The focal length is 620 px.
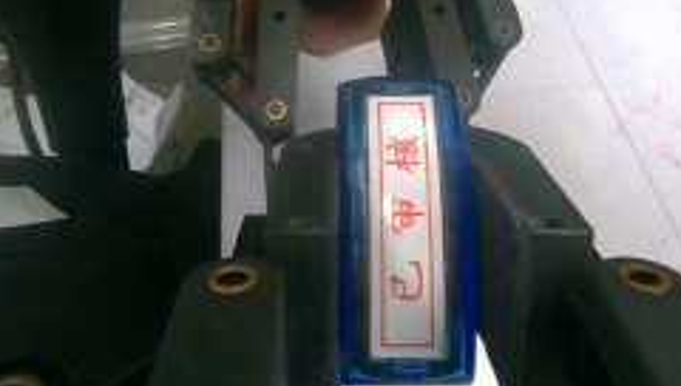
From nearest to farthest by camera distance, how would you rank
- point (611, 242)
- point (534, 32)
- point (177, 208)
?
point (611, 242)
point (534, 32)
point (177, 208)

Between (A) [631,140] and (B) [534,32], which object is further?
(B) [534,32]

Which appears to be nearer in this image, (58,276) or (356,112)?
(356,112)

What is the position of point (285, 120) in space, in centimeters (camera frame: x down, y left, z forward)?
(-1.7, 1.3, 14.4)

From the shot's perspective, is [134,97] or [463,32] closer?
[463,32]

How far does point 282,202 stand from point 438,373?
3.3 centimetres

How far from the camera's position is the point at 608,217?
27.5 cm

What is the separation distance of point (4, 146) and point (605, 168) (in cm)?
108.4

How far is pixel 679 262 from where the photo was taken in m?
0.26

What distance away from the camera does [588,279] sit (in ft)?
0.24

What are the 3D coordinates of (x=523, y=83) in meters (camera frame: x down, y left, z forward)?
(-0.058, -0.097, 0.321)

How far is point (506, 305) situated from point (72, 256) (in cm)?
24.9

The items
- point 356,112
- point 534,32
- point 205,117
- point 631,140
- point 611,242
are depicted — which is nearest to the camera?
point 356,112

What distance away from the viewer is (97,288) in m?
0.28

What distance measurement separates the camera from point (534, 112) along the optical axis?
31.0cm

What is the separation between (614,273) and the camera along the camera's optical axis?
7.3 centimetres

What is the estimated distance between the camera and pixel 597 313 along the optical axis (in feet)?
0.23

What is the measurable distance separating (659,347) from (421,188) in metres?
0.04

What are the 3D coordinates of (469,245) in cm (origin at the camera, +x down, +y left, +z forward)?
(0.8, -1.9, 9.1)

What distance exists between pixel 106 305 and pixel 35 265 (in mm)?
37

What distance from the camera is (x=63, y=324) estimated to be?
260mm

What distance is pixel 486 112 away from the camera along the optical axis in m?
0.31
